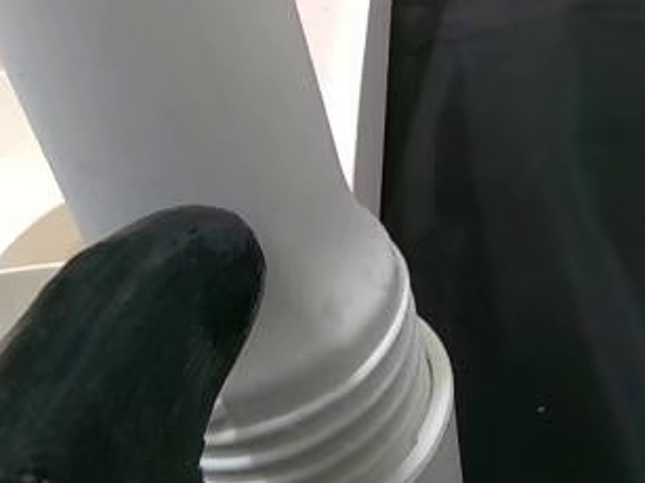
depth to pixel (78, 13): 9.7 cm.
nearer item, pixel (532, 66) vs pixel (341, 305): Pixel (341, 305).
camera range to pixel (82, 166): 10.7 cm.
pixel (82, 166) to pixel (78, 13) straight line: 1.9 cm.
